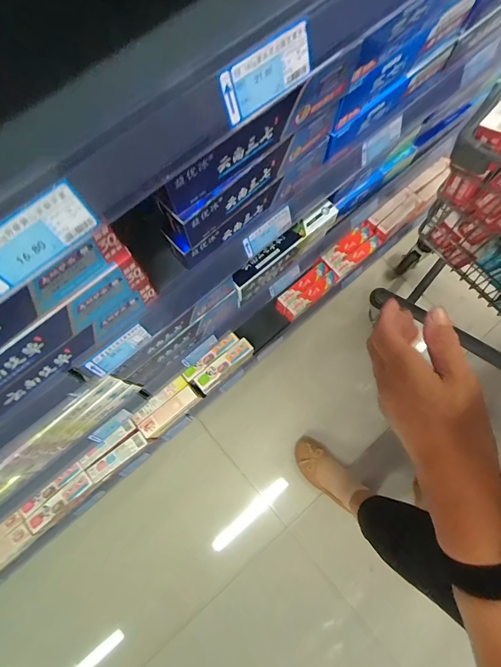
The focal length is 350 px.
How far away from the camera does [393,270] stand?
3.861 feet

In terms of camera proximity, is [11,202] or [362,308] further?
[362,308]

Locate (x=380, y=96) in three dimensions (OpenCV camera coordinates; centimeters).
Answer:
(16.2, -29.6, 44.0)

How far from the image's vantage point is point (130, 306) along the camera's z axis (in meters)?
0.405

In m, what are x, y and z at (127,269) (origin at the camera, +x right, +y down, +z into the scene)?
(-0.121, -0.064, 0.348)

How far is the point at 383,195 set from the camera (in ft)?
2.484

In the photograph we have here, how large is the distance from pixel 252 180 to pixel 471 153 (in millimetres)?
317

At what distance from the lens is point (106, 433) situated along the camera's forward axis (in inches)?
27.53

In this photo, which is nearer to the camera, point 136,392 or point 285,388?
point 136,392

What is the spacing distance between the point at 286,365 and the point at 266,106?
116.4 centimetres

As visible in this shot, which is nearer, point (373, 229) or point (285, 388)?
point (373, 229)

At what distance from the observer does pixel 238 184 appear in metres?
0.369

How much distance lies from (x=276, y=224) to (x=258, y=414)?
84.9cm

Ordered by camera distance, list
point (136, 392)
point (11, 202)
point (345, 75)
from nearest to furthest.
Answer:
point (11, 202), point (345, 75), point (136, 392)

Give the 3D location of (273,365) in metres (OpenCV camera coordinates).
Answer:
(0.089, 0.126, 1.385)

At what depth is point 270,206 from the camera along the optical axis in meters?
0.453

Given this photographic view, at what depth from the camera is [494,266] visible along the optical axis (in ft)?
2.135

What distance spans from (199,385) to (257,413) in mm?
432

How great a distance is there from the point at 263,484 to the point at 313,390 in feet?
1.394

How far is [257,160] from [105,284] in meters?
0.197

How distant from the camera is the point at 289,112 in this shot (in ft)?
1.089

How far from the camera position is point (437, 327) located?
282 mm

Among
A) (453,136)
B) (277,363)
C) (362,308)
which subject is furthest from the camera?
(277,363)
